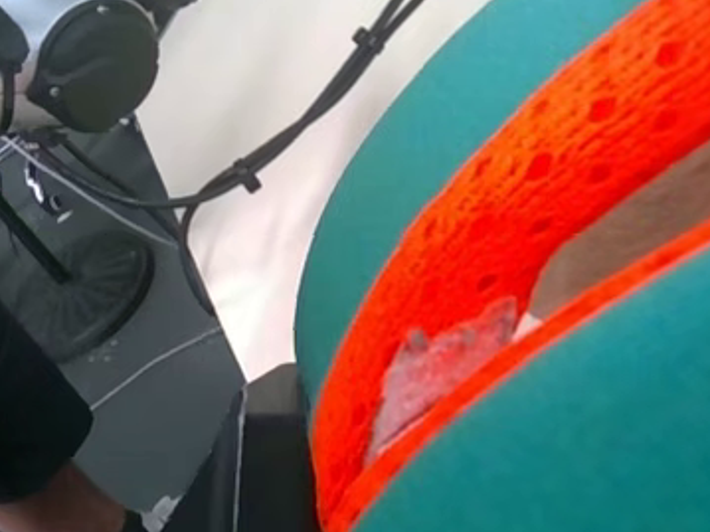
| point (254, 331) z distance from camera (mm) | 375 |
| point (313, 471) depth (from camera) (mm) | 67 |
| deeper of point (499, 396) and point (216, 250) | point (216, 250) |
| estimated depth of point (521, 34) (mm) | 70 |
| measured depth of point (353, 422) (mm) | 66 |
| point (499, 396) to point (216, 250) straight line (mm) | 382 |
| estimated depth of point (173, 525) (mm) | 67 |
